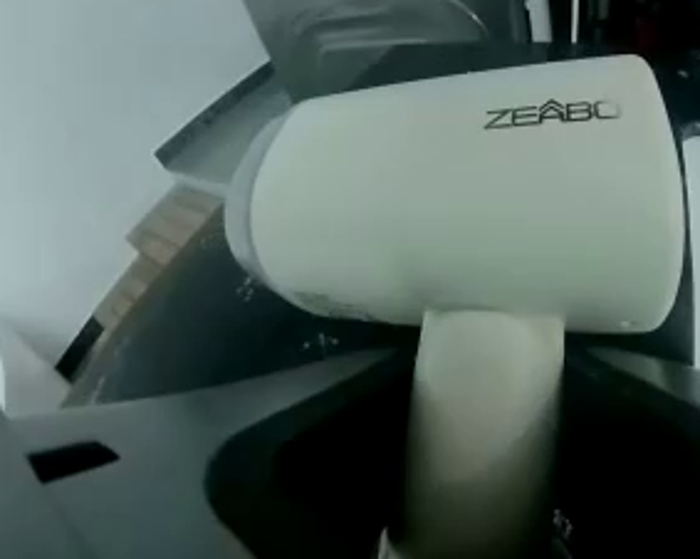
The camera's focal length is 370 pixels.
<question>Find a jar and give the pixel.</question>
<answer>not found</answer>
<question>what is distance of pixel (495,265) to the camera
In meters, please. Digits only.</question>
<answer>0.080</answer>
